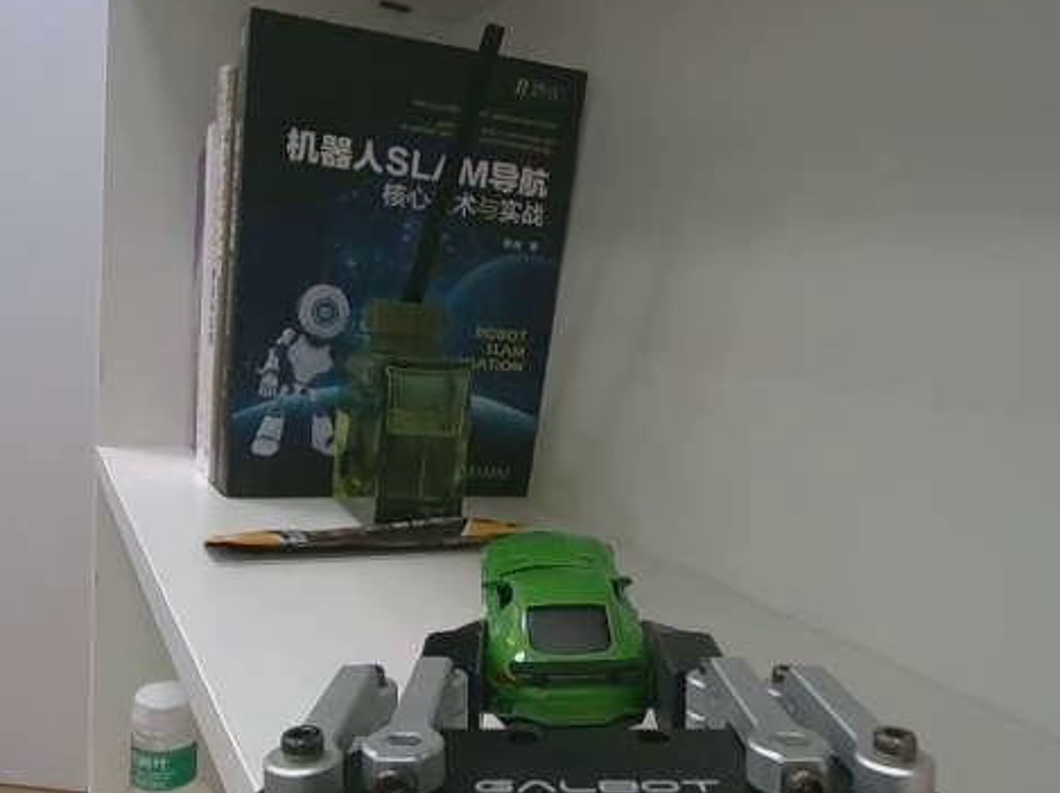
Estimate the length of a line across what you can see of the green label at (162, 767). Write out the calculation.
Actual span ≈ 3.8 cm
Edges: (132, 767), (195, 767)
Apparent span = 195 − 132 = 63 px
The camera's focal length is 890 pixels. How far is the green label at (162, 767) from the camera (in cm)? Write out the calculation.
Distance from the camera = focal length × actual span ÷ apparent span = 890 × 3.8 ÷ 63 = 53.7 cm
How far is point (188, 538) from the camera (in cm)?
40.9
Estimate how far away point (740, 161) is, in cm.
40.6
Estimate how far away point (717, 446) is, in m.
0.419
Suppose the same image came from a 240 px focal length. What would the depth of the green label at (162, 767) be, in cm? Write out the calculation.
Distance from the camera = focal length × actual span ÷ apparent span = 240 × 3.8 ÷ 63 = 14.5 cm
